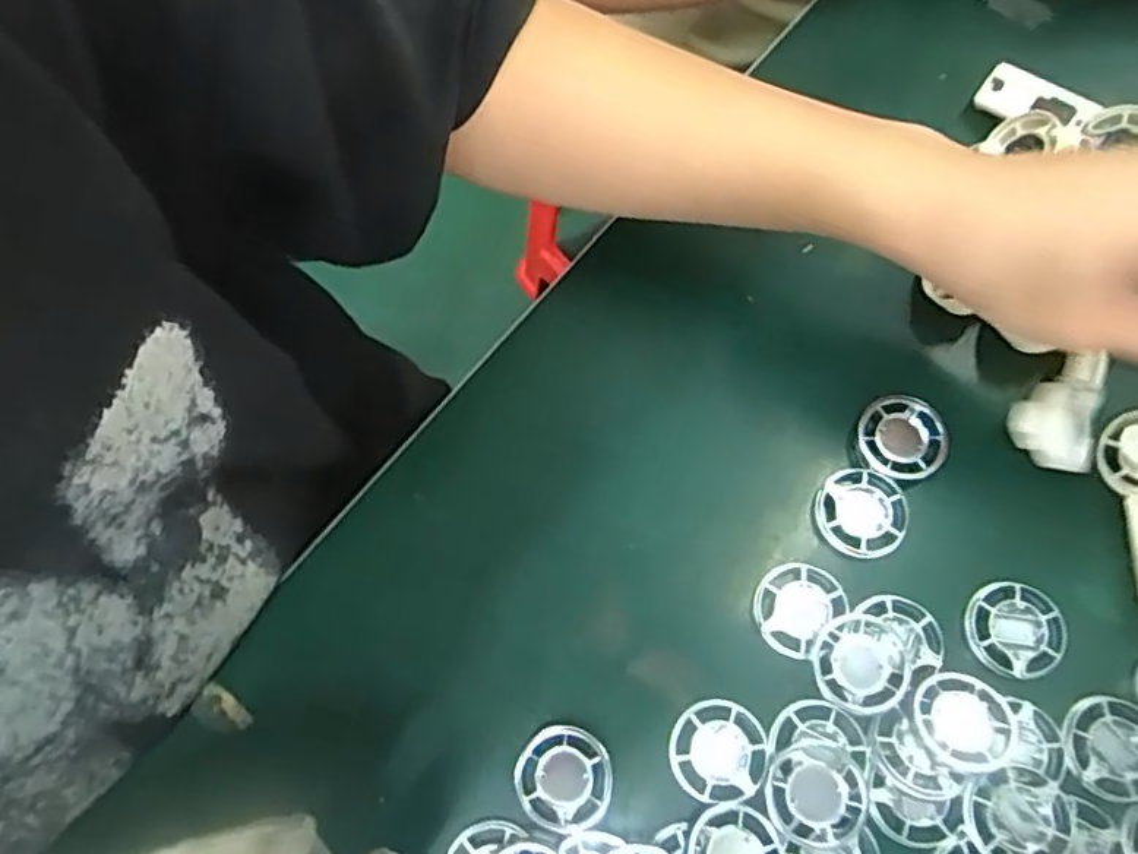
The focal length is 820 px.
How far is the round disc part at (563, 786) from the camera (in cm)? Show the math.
Edge pixels: (563, 724), (563, 834)
Real size ≈ 4.4 cm
Apparent size = 834 - 724 = 110 px
Distance from the camera = focal length * real size / apparent size = 820 * 4.4 / 110 = 32.8 cm
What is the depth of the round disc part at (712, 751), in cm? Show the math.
Edge pixels: (718, 698), (718, 803)
Real size ≈ 4.2 cm
Apparent size = 803 - 698 = 105 px
Distance from the camera = focal length * real size / apparent size = 820 * 4.2 / 105 = 32.8 cm
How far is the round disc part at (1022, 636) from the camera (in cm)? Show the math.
Edge pixels: (963, 629), (1067, 629)
Real size ≈ 4.3 cm
Apparent size = 1067 - 963 = 104 px
Distance from the camera = focal length * real size / apparent size = 820 * 4.3 / 104 = 33.9 cm
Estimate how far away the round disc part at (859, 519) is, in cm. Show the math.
Edge pixels: (811, 513), (908, 513)
Real size ≈ 4.3 cm
Apparent size = 908 - 811 = 97 px
Distance from the camera = focal length * real size / apparent size = 820 * 4.3 / 97 = 36.4 cm
